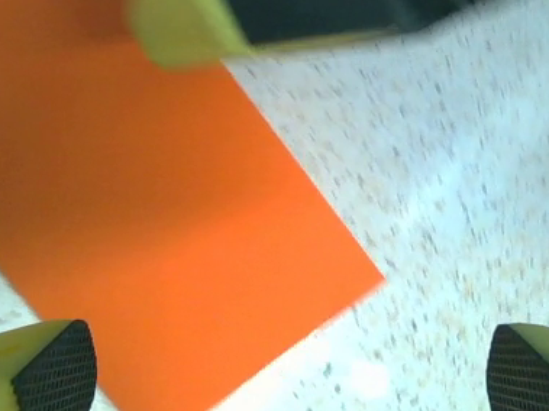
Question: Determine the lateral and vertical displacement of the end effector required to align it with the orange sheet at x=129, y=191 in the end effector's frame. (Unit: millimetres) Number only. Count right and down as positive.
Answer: [-55, 29]

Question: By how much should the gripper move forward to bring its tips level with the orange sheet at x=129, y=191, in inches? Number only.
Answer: 4

